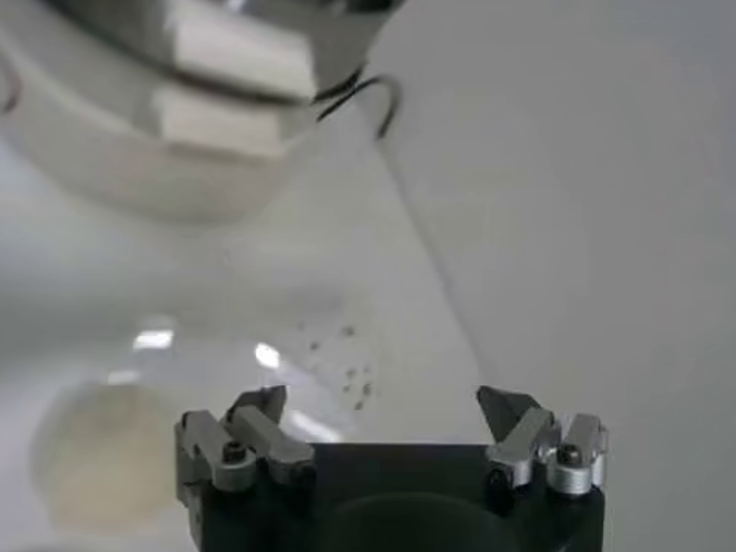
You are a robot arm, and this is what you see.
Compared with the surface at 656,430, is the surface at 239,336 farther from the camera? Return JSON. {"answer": false}
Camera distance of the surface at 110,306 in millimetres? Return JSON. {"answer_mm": 331}
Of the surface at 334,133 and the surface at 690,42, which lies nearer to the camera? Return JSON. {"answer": "surface at 690,42"}
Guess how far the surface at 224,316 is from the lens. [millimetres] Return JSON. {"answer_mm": 367}
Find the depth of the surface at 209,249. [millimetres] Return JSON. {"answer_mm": 389}
